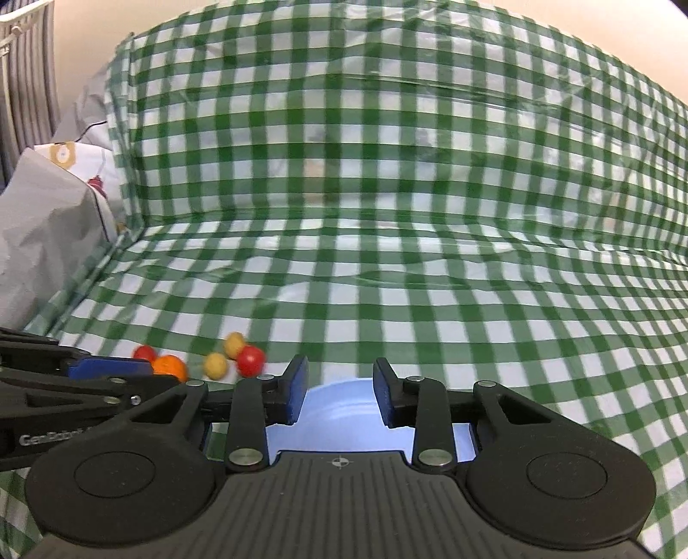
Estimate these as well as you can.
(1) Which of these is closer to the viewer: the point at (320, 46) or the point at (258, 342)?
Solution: point at (258, 342)
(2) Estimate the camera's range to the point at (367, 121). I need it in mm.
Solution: 467
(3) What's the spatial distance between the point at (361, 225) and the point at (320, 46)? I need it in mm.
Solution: 313
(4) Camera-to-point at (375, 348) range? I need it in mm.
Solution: 326
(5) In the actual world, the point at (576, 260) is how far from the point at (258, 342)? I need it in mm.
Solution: 520
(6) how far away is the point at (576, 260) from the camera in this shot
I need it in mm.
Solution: 447
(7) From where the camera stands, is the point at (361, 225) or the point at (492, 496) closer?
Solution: point at (492, 496)
